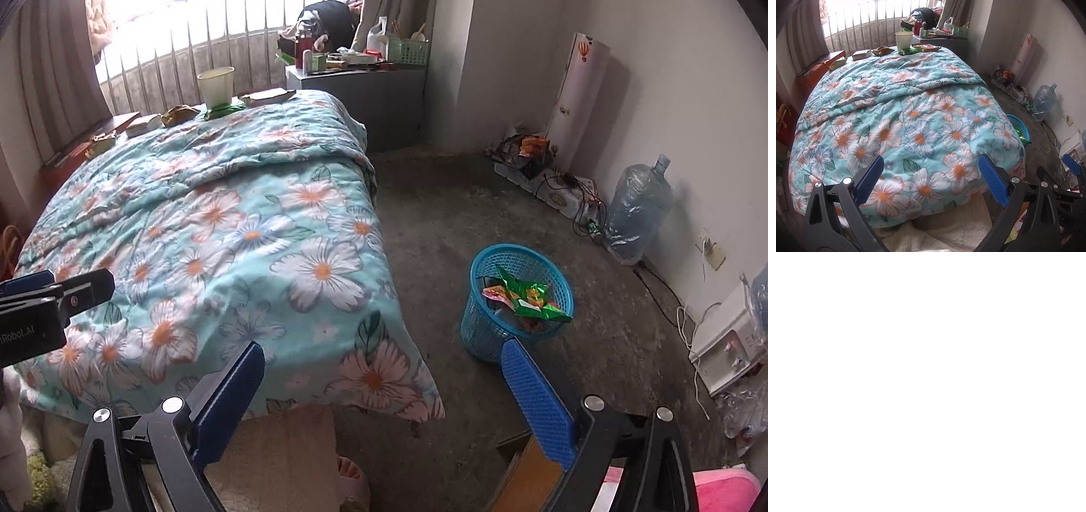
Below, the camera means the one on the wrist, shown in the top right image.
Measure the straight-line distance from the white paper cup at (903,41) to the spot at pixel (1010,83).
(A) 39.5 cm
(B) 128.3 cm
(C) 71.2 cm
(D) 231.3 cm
(B)
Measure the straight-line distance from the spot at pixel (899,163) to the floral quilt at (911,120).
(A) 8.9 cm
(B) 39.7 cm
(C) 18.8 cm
(A)
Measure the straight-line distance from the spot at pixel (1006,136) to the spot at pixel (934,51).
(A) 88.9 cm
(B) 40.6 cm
(B)
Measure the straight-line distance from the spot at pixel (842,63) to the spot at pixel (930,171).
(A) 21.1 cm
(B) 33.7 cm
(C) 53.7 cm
(C)
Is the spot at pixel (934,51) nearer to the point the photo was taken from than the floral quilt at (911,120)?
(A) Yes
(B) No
(B)
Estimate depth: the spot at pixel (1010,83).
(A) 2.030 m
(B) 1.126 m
(B)
